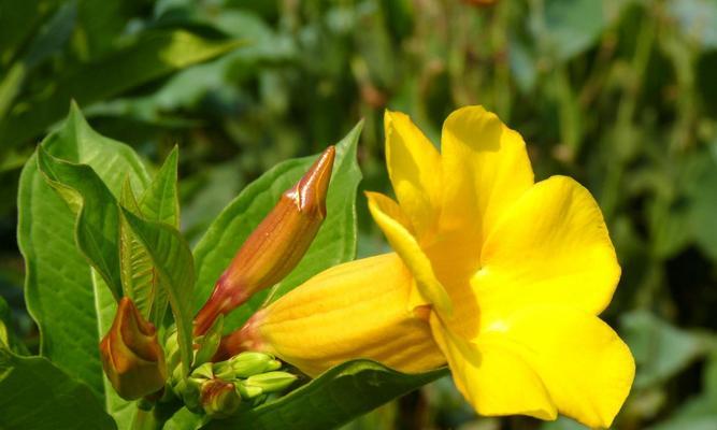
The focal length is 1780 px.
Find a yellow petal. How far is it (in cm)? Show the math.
Position in the image: (554, 360)
Opposite edges: (448, 360), (633, 371)
Apparent span = √((633 − 448)² + (371 − 360)²) = 185 px
True span ≈ 4.4 cm
Depth = focal length × true span / apparent span = 1780 × 4.4 / 185 = 42.3 cm
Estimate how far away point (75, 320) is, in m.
0.481
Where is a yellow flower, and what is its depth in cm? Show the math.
Position in the image: (471, 281)
Opposite edges: (258, 313), (610, 300)
Apparent span = √((610 − 258)² + (313 − 300)²) = 352 px
True span ≈ 8.6 cm
Depth = focal length × true span / apparent span = 1780 × 8.6 / 352 = 43.5 cm
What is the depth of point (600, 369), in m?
0.425
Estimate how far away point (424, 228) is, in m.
0.434
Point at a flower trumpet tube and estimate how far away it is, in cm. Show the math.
Position in the image: (344, 320)
Opposite edges: (224, 338), (426, 314)
Apparent span = √((426 − 224)² + (338 − 314)²) = 203 px
True span ≈ 4.9 cm
Depth = focal length × true span / apparent span = 1780 × 4.9 / 203 = 43.0 cm
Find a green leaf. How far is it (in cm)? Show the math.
Position in the image: (62, 261)
Opposite edges: (73, 106), (120, 423)
Apparent span = √((120 − 73)² + (423 − 106)²) = 320 px
True span ≈ 8.7 cm
Depth = focal length × true span / apparent span = 1780 × 8.7 / 320 = 48.4 cm
